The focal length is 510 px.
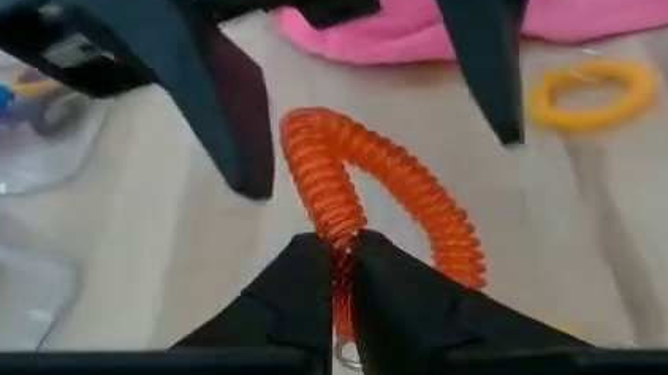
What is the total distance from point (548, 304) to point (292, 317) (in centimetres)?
16.6

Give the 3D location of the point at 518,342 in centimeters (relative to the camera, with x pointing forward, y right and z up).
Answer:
(6.1, 2.0, -1.7)

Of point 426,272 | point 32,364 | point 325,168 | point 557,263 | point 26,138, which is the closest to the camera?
point 32,364

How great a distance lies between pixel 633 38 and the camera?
266mm

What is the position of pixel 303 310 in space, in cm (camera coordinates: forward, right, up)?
(6.8, -0.4, -1.6)

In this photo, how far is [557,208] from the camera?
22.5cm

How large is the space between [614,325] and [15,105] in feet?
1.41

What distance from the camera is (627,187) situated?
0.22 m

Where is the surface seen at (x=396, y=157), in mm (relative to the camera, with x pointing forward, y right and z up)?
(127, 15, 7)

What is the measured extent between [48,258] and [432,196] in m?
0.26

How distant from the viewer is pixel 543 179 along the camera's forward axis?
23.4cm

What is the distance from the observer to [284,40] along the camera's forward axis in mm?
343

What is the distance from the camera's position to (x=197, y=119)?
123 mm

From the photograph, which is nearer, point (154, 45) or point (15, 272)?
point (154, 45)

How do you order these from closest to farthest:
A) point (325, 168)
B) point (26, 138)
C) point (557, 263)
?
point (325, 168), point (557, 263), point (26, 138)

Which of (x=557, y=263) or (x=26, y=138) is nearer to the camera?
(x=557, y=263)

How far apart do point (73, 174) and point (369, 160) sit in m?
0.27

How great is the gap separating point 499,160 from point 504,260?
0.163ft

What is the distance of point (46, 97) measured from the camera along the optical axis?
1.288ft

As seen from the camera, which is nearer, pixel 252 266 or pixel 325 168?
pixel 325 168

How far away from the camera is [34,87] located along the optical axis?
407 millimetres

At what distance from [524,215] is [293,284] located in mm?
173

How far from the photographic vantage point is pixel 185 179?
296 millimetres
